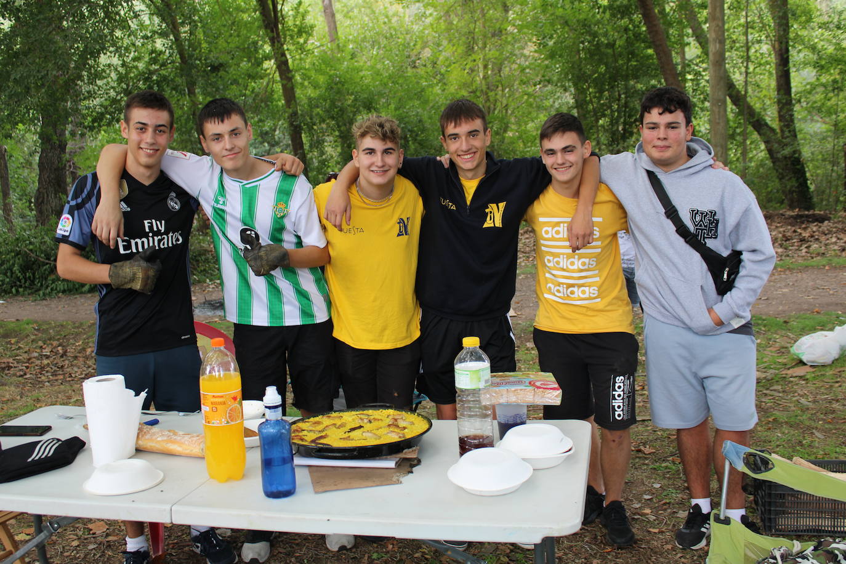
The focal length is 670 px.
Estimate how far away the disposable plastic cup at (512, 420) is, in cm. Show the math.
Endpoints: (500, 403), (500, 439)
Real size ≈ 14.0 cm
Size in the image = 439 − 403 = 36 px
Depth = focal length × real size ÷ size in the image = 670 × 14.0 ÷ 36 = 260.6 cm
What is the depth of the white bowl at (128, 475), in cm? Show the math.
Endpoints: (83, 488), (162, 472)
Real size ≈ 27.6 cm
Size in the image = √((162 − 83)² + (488 − 472)²) = 81 px
Depth = focal length × real size ÷ size in the image = 670 × 27.6 ÷ 81 = 228.3 cm
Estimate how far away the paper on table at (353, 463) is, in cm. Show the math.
Endpoints: (293, 460), (398, 463)
Real size ≈ 36.4 cm
Size in the image = √((398 − 293)² + (463 − 460)²) = 105 px
Depth = focal length × real size ÷ size in the image = 670 × 36.4 ÷ 105 = 232.3 cm
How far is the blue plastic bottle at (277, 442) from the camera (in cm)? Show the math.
Endpoints: (272, 385), (280, 498)
Real size ≈ 36.6 cm
Size in the image = √((280 − 272)² + (498 − 385)²) = 113 px
Depth = focal length × real size ÷ size in the image = 670 × 36.6 ÷ 113 = 217.0 cm
